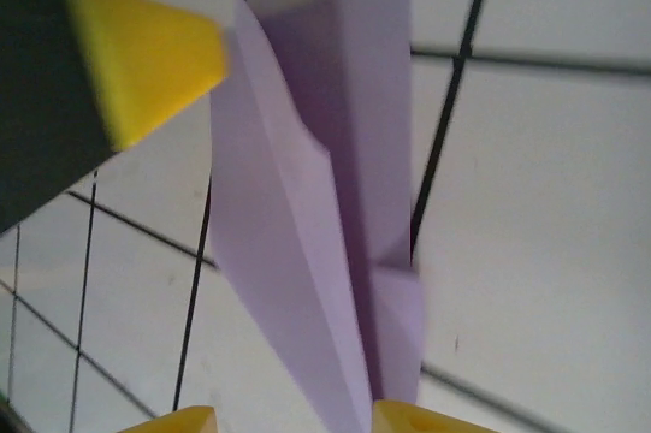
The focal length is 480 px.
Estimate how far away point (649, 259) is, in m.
0.120
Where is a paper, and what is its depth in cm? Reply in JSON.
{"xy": [309, 229], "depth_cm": 18.7}
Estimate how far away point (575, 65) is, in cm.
12.7
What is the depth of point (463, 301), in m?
0.151
